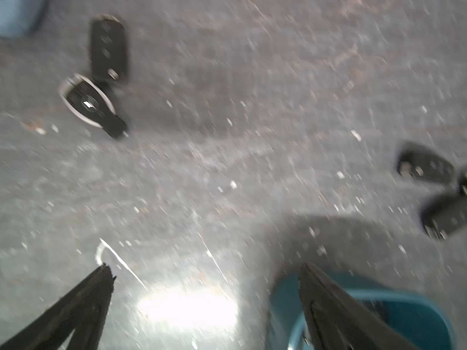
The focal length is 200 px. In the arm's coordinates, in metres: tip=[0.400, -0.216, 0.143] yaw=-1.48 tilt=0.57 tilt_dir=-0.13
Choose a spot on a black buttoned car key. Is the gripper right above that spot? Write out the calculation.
Black buttoned car key: pixel (423, 165)
Going straight down, the gripper lands at: (190, 225)
Offset right in the image ≈ 0.280 m
Offset up in the image ≈ 0.061 m
Image right, in the arm's axes = (cos(yaw), sin(yaw)) = (cos(-1.48), sin(-1.48)) = (0.091, -0.996)
Image up, in the arm's axes = (-sin(yaw), cos(yaw)) = (0.996, 0.091)
Move = offset right × image right + offset up × image up = 0.280 × (0.091, -0.996) + 0.061 × (0.996, 0.091) = (0.086, -0.273) m
New position = tip + move = (0.400, -0.216) + (0.086, -0.273) = (0.486, -0.489) m
Distance to move = √(0.086² + (-0.273)²) = 0.286 m
Lined up (within 0.02 m)? 0.286 ≥ 0.02, so no
